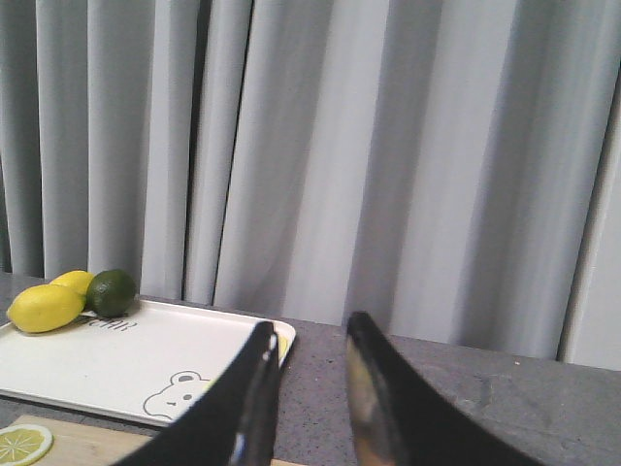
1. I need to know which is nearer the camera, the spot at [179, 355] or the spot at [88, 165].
the spot at [179, 355]
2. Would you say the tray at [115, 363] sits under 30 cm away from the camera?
no
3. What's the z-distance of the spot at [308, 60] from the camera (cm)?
72.6 cm
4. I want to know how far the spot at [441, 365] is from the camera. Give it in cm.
67.1 cm
